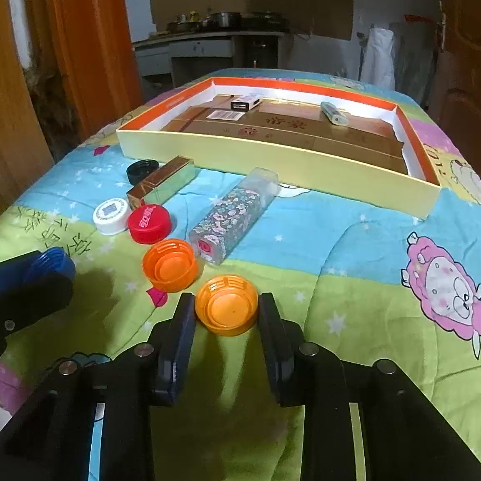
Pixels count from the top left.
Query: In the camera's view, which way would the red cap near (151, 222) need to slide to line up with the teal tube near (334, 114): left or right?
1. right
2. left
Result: 1
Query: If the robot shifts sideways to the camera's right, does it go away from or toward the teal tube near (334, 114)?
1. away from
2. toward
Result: 2
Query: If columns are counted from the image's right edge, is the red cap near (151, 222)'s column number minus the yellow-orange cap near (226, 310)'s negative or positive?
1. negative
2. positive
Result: 2
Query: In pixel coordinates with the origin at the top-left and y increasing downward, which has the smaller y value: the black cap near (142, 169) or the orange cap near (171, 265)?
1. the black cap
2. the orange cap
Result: 1
